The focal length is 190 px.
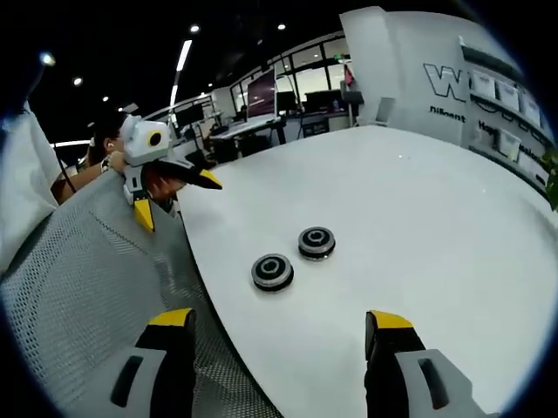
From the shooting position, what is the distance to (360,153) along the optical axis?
45.4 cm

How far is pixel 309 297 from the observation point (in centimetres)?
16.9

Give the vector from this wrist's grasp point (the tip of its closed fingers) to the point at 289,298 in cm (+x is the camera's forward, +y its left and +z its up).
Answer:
(4.7, -0.4, -1.5)

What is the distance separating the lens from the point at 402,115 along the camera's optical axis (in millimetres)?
1368

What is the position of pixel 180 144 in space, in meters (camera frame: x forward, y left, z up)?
(2.758, 1.797, 1.356)

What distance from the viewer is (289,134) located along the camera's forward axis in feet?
6.206

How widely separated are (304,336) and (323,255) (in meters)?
0.092

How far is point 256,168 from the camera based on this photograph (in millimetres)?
488

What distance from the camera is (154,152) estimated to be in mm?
230

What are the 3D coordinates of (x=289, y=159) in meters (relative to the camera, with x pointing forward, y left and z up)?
(0.496, -0.024, 0.170)

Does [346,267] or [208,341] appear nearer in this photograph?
[208,341]

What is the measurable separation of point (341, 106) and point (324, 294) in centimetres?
269.9

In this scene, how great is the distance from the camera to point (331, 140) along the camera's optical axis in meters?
0.616

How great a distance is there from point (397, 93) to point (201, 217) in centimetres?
213.6

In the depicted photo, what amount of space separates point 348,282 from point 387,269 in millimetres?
48

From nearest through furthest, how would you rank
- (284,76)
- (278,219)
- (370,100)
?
(278,219), (370,100), (284,76)

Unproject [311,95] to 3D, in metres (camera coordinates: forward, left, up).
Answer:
(2.350, -0.467, 1.936)

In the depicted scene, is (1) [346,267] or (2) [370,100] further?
(2) [370,100]

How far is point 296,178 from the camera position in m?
0.386

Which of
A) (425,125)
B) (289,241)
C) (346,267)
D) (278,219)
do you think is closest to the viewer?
(346,267)

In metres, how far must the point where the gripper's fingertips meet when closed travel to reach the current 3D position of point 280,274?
0.052

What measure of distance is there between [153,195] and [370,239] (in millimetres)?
366

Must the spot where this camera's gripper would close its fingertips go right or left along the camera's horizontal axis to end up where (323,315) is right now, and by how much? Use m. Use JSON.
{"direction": "right", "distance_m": 0.035}

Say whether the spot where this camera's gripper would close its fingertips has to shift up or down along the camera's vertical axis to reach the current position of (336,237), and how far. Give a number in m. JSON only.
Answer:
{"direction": "up", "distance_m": 0.041}

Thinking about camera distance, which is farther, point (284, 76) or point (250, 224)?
point (284, 76)

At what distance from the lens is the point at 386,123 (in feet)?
5.183

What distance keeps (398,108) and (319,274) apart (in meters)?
2.080
